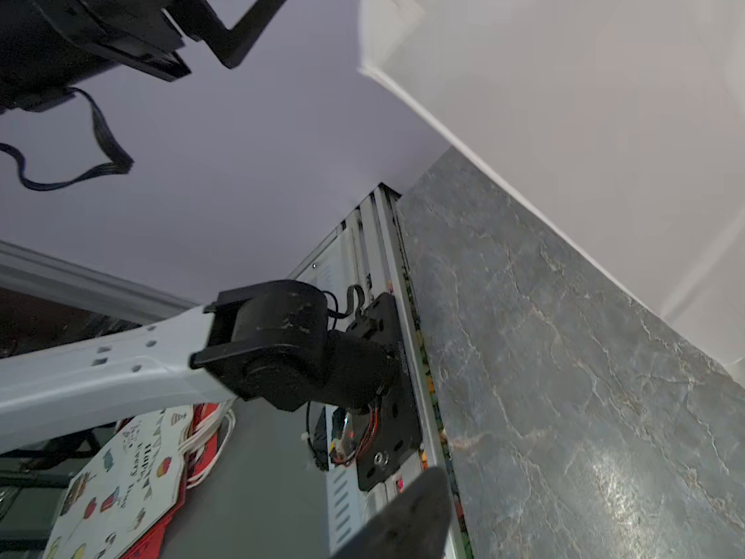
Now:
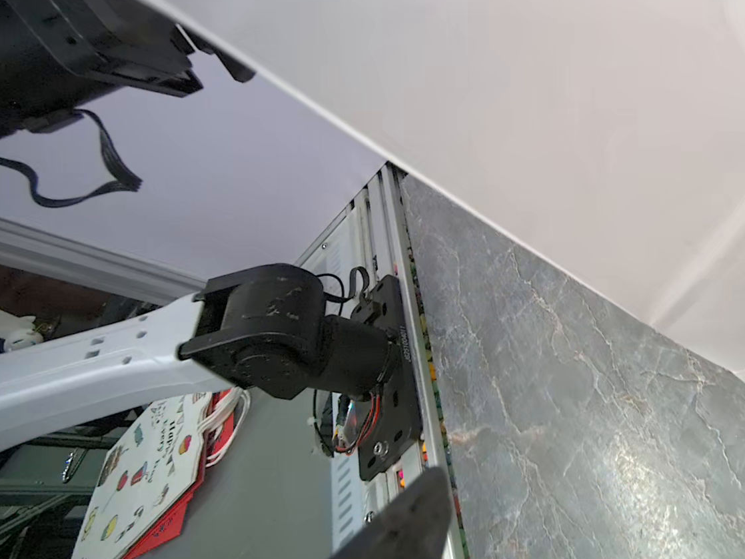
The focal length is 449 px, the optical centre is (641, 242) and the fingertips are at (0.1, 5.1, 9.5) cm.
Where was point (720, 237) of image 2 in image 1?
[718, 248]
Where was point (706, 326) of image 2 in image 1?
[704, 320]
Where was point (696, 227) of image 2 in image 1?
[701, 239]
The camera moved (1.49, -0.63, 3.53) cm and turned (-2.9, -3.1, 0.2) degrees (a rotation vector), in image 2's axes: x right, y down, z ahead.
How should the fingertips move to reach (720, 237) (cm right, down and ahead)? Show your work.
Match in image 1: (718, 248)
Lens distortion: small
Without the rotation = (718, 248) rotated by (2.9, 3.1, -0.2) degrees = (743, 225)
Disparity in x = 743 − 720 = 23 px
Pixels from centre = 743 − 641 = 102 px
Depth = (focal length × move right − pixels from centre × move ahead) / disparity = (449 × 1.49 − 102 × 3.53) / 23 = (669.01 − 360.06) / 23 = 308.95 / 23 = 13.4 cm
Right of the camera = (x − centre x) × depth / focal length = (720 − 641) × 13.4 / 449 = 2.4 cm
Down from the camera = (y − centre y) × depth / focal length = (237 − 242) × 13.4 / 449 = -0.1 cm
Offset = (right, down, depth) − fingertips = (2.4, -0.1, 13.4) − (0.1, 5.1, 9.5) = (2.3, -5.2, 3.9) cm
Between the fingers? no
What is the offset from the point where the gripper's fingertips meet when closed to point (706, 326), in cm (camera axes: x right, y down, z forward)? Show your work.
Match in image 1: (704, 320)
Lens distortion: small
Without the rotation = (704, 320) rotated by (2.9, 3.1, -0.2) degrees = (729, 297)
Disparity in y = 297 − 326 = -29 px
Pixels from centre = 297 − 242 = 55 px
Depth = (focal length × move down − pixels from centre × move ahead) / disparity = (449 × (-0.63) − 55 × 3.53) / (-29) = (-282.87 − 194.15) / (-29) = -477.02 / (-29) = 16.4 cm
Right of the camera ≈ 2.4 cm
Down from the camera ≈ 2.9 cm
Offset = (right, down, depth) − fingertips = (2.4, 2.9, 16.4) − (0.1, 5.1, 9.5) = (2.3, -2.2, 6.9) cm
Between the fingers? no
